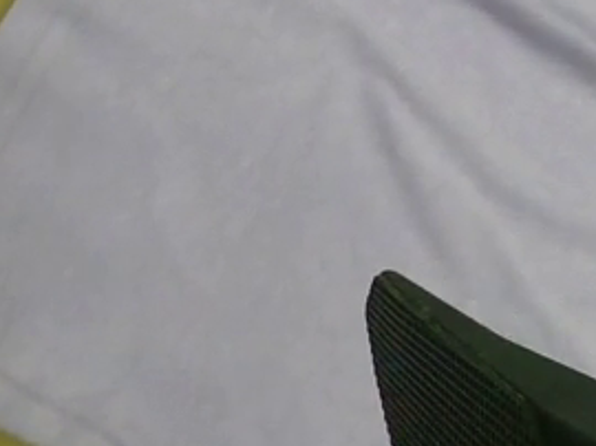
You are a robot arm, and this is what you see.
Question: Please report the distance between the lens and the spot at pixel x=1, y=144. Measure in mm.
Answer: 248 mm

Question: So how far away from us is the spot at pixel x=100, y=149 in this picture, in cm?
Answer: 26.1 cm

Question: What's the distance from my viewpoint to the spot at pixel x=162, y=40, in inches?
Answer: 10.8 in

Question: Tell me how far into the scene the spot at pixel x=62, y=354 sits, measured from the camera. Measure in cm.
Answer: 24.7 cm

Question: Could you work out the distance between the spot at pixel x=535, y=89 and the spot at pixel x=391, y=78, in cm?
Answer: 6.3 cm

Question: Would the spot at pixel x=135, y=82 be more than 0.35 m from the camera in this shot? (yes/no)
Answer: no

